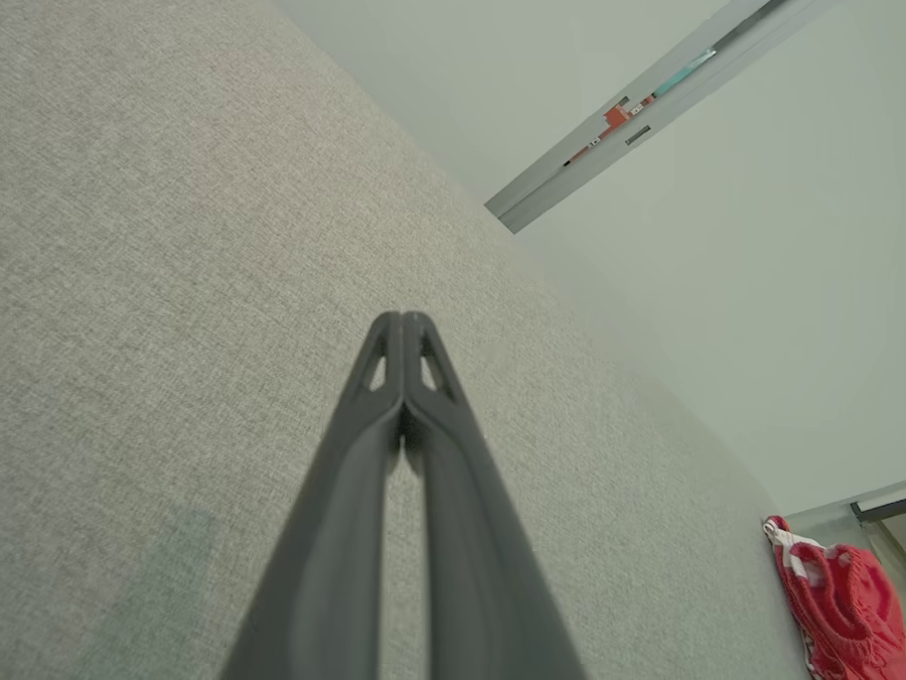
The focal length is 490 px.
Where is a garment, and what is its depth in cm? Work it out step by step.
Position in the image: (845, 603)
Edge pixels: (792, 614), (891, 582)
Span in the image = √((891 − 792)² + (614 − 582)²) = 104 px
Physical span ≈ 8.9 cm
Distance from the camera = focal length × physical span / span in the image = 490 × 8.9 / 104 = 41.9 cm
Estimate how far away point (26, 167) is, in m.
0.17
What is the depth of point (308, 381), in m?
0.20
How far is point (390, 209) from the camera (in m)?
0.31
